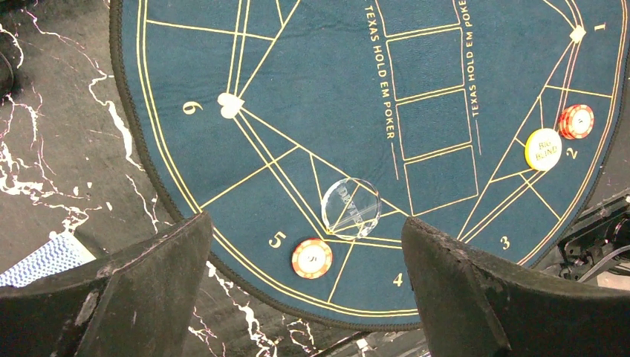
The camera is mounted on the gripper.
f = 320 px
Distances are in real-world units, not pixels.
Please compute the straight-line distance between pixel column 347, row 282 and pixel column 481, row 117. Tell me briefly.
It comes to 236 mm.
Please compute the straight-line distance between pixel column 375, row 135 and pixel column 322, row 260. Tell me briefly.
It comes to 137 mm.
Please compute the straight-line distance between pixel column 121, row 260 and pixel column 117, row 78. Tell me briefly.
It comes to 229 mm.
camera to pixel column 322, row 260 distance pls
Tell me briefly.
322 mm.
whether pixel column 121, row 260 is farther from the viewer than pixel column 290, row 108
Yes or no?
No
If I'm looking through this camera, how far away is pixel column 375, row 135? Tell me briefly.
It's about 329 mm away.
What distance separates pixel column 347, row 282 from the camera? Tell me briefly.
It's 344 mm away.
